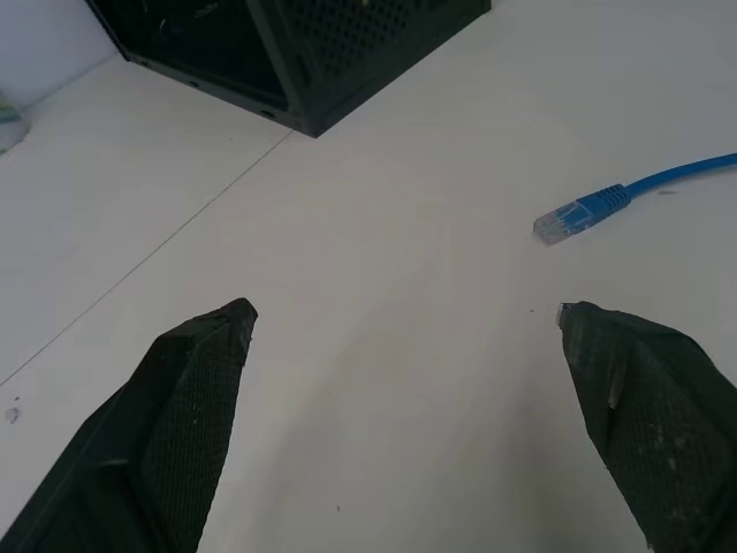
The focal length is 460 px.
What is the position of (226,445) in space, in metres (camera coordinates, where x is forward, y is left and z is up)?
(0.086, 0.027, -0.032)

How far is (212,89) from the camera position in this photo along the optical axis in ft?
1.200

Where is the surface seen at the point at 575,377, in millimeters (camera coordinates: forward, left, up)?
(93, -43, -20)

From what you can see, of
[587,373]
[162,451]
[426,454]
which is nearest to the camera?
[162,451]

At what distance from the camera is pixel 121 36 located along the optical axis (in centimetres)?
46.3

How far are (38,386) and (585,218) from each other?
0.853ft

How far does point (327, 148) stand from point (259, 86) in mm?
86

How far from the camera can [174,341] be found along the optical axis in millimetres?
76

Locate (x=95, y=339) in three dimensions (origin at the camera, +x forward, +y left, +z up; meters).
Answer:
(0.225, 0.136, -0.031)

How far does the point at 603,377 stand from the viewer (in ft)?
0.267

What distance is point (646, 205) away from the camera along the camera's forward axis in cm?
18.8

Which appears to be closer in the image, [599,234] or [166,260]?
[599,234]

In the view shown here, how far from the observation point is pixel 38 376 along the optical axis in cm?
21.8

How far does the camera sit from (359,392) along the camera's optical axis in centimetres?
16.5

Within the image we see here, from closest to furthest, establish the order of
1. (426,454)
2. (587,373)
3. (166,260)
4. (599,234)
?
(587,373) < (426,454) < (599,234) < (166,260)

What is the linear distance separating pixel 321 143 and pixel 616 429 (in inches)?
9.82

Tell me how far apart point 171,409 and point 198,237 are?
0.210 metres

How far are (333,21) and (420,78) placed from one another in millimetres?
72

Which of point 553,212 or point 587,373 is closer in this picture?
point 587,373

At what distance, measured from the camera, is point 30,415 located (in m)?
0.203

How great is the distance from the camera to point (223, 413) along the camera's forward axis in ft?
0.274

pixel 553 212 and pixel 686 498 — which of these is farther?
pixel 553 212

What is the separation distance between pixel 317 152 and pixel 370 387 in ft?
0.557
